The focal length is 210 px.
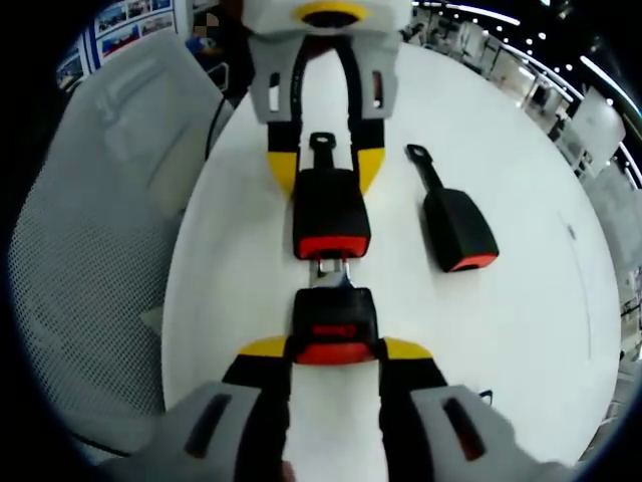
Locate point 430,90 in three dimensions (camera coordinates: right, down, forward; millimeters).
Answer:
(232, -349, 341)

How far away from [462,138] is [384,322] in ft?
0.992

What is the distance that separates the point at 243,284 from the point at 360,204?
98 millimetres

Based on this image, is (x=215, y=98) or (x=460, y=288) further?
(x=215, y=98)

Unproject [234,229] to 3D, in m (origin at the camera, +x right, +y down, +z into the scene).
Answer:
(-0.074, -0.013, 0.157)

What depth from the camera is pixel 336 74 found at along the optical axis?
0.327 meters

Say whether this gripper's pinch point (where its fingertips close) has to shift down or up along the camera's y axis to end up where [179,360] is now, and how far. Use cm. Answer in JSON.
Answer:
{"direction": "down", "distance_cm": 2.1}

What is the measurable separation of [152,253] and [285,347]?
0.541ft

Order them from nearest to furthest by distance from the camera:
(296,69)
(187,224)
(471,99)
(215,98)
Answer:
(296,69), (187,224), (215,98), (471,99)

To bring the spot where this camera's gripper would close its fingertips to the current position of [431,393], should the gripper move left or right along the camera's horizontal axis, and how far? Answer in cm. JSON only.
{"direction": "right", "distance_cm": 3.2}

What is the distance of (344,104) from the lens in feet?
0.841

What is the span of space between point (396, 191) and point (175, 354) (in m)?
0.229

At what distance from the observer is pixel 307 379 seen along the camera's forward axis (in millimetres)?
113

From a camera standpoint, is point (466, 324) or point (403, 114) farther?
point (403, 114)

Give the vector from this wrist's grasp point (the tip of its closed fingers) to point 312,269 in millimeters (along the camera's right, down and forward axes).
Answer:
(-15, -45, 20)

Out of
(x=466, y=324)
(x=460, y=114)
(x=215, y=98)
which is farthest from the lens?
(x=460, y=114)

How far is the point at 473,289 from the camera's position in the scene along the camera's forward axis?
143mm

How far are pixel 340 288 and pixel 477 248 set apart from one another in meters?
0.105

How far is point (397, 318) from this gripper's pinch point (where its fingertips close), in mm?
46

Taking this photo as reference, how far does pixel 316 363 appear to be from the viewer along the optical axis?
10.5 cm

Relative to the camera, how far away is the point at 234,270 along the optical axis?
142 millimetres

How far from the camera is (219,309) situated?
0.421 feet

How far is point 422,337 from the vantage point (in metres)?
0.127

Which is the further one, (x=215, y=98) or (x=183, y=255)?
(x=215, y=98)

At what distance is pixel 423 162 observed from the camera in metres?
0.198

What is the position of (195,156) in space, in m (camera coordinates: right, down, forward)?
(-0.165, -0.111, 0.210)

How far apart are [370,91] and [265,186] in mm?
117
